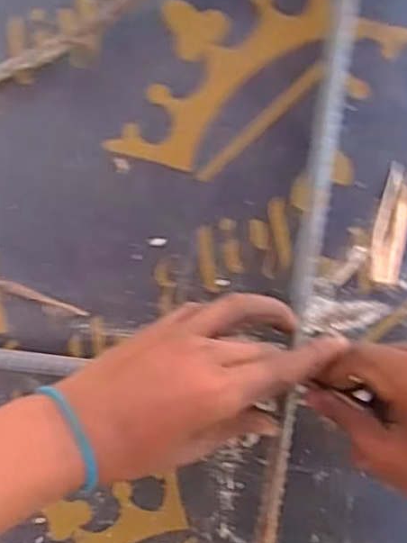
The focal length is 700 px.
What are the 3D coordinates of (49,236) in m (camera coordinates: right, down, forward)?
(-0.099, -0.023, 0.442)

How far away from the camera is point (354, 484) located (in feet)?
1.490

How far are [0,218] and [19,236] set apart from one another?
0.017 meters

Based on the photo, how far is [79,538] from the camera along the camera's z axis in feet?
1.512

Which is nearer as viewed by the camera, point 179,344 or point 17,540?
point 179,344

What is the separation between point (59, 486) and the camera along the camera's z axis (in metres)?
0.326

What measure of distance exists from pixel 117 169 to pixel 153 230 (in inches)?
1.76

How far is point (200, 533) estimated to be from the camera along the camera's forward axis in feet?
1.507

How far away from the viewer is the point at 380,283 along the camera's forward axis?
443mm

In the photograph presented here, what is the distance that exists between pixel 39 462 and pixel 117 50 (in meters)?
0.254

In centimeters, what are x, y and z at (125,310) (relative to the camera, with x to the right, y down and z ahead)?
(-5.0, 2.5, 44.5)

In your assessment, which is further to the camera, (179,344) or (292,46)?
(292,46)

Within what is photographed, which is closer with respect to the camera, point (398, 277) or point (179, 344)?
point (179, 344)

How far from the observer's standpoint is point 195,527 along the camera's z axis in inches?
18.05

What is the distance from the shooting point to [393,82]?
436 mm

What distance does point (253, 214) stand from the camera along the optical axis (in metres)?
0.440

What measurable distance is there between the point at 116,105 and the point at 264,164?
0.324ft

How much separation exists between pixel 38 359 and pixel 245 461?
0.492ft

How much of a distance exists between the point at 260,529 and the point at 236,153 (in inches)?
9.15

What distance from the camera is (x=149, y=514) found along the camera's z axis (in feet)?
1.506

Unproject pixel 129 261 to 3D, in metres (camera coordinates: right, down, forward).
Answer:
(-0.048, -0.006, 0.443)
